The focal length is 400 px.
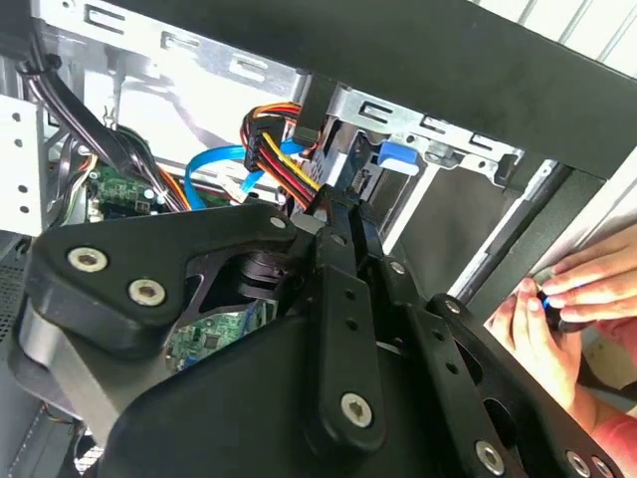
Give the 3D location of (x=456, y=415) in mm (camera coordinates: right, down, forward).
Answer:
(25, 32, 70)

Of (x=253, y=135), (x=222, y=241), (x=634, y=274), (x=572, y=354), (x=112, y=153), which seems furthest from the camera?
(x=572, y=354)

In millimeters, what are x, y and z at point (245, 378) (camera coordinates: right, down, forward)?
(-12, 24, 67)

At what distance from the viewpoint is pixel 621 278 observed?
37.4cm

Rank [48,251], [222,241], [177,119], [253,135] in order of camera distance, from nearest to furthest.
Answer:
[48,251] < [222,241] < [253,135] < [177,119]

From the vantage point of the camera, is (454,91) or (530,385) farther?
(454,91)

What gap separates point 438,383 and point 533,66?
0.377 ft

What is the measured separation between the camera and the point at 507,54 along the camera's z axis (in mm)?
130

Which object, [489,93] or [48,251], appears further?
[489,93]

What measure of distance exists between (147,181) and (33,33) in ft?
0.389

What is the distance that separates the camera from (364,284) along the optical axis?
9.9 cm

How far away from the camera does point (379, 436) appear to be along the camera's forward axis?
6.1 cm

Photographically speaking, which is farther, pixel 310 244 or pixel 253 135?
pixel 253 135

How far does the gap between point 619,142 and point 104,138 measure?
0.730ft

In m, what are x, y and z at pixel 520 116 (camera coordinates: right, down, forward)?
(0.074, -0.044, 0.143)

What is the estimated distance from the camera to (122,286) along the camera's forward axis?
2.66 inches

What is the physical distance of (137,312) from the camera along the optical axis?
0.212 ft

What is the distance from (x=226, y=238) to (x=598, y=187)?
15.7 centimetres

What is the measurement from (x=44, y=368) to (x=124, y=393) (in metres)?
0.022

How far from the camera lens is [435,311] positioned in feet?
0.383

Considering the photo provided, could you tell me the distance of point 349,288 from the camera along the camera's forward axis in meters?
0.093

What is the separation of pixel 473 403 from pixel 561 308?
0.407 meters

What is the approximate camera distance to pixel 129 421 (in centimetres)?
5.3
